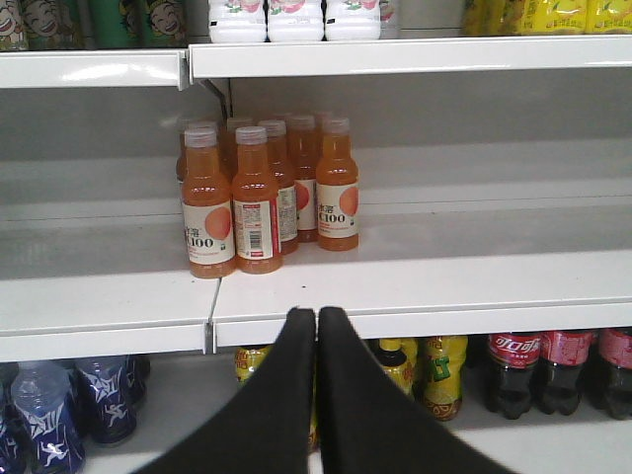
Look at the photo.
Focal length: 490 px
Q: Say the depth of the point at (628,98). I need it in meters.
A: Roughly 0.855 m.
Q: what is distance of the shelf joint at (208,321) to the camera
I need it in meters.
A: Roughly 0.570 m.
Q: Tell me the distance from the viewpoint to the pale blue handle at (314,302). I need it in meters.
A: Not found.
